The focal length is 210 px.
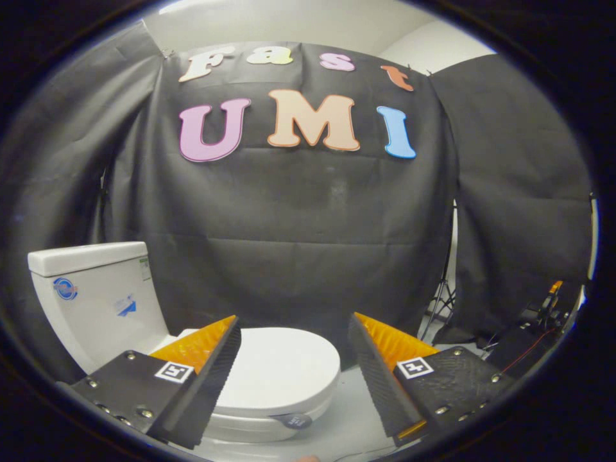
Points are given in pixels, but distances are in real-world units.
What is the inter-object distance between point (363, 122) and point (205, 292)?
1.003 m

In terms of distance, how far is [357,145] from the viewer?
0.740 metres

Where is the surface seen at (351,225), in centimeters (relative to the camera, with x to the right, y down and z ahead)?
(15.6, -2.3, 73.5)

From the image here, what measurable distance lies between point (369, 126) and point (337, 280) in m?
0.717

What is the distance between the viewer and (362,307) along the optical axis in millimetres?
729

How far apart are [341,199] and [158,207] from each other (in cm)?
70.7

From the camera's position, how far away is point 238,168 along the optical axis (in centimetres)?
71.8

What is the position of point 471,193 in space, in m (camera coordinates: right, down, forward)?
(0.719, -0.196, 0.700)

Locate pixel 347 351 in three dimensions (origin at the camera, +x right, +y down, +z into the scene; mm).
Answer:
(174, 576, 733)

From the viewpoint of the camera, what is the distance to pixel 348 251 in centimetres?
72.7

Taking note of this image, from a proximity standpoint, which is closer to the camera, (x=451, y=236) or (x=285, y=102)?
(x=285, y=102)

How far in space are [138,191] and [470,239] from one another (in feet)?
4.637

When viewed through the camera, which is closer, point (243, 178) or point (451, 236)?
point (243, 178)

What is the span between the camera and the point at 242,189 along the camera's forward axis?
718 mm

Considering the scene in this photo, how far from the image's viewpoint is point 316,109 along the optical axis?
2.379 ft

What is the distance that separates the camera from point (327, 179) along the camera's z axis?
73.7cm

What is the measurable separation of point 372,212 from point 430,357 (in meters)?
0.712

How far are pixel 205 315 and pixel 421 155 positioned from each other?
116.9 cm

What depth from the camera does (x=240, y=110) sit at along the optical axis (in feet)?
2.311

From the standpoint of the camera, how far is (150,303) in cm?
38.4
